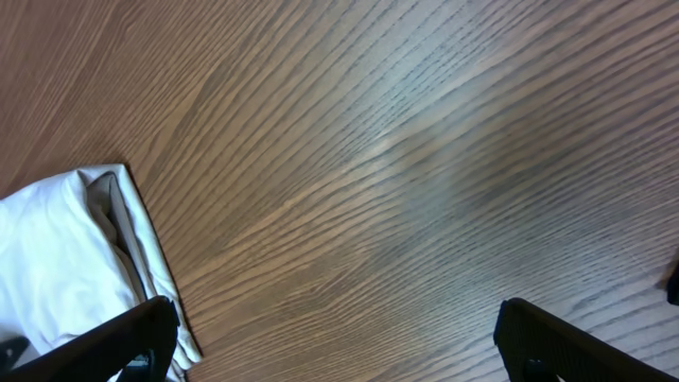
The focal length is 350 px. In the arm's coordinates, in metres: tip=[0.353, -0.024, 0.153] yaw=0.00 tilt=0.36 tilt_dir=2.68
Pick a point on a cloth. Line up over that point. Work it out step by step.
Cloth: at (83, 268)
Where the gripper would land: (410, 181)
Offset right in the image ≈ -0.306 m
Offset up in the image ≈ -0.108 m
Image right, in the arm's axes = (cos(yaw), sin(yaw)) = (cos(0.00), sin(0.00)) = (1.000, 0.000)
Image up, in the arm's axes = (-sin(yaw), cos(yaw)) = (0.000, 1.000)
Move = offset right × image right + offset up × image up = -0.306 × (1.000, 0.000) + (-0.108) × (0.000, 1.000) = (-0.306, -0.108) m
Target = tip + move = (0.353, -0.024) + (-0.306, -0.108) = (0.047, -0.132) m
Distance to move = √((-0.306)² + (-0.108)²) = 0.324 m
Lined up before the move (within 0.02 m)? 0.324 ≥ 0.02, so no
